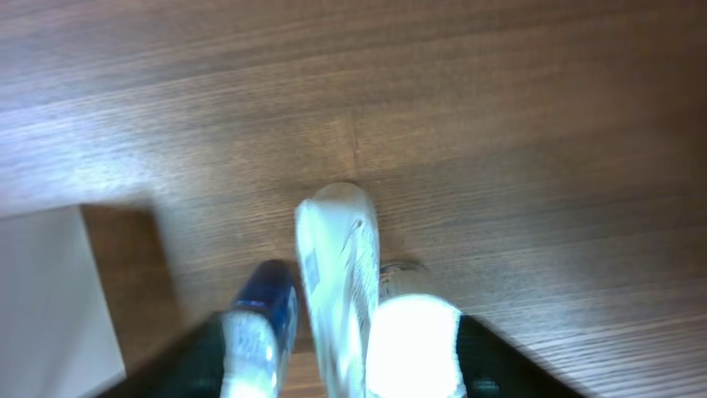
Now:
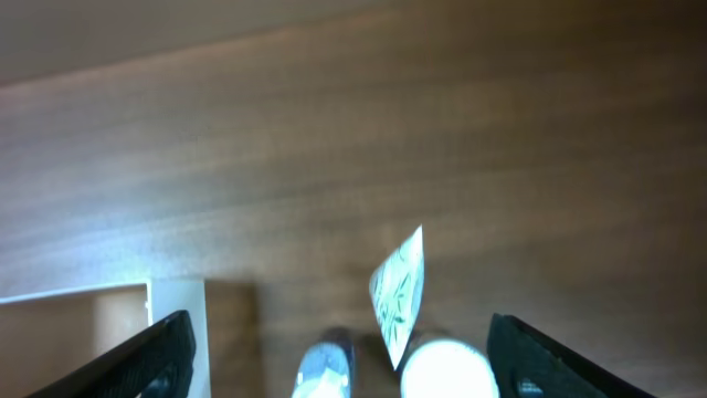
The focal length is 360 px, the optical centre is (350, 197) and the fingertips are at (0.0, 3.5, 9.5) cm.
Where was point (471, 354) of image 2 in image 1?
[442, 306]
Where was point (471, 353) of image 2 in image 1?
[442, 305]
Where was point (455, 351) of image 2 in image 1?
[428, 306]
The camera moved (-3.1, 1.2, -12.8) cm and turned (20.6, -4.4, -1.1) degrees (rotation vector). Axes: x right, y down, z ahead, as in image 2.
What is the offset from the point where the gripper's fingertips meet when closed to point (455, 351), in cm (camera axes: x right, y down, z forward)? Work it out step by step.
Match in image 1: (428, 306)
Lens distortion: small
With the camera's turn undone = (428, 306) rotated by (-20.6, 4.4, 1.1) degrees = (473, 480)
Shift in y = 480 - 351 = 129 px
Pixels from centre = 480 - 197 = 283 px
Depth = (focal length × move down - pixels from centre × move ahead) / shift = (360 × 1.2 - 283 × (-12.8)) / 129 = (432 - (-3622.4)) / 129 = 4054.4 / 129 = 31.4 cm
Right of the camera ≈ 9.3 cm
Down from the camera ≈ 13.5 cm
Offset = (right, down, depth) - fingertips = (9.3, 13.5, 31.4) - (0.0, 3.5, 9.5) = (9.3, 10.0, 21.9) cm
Between the fingers? no
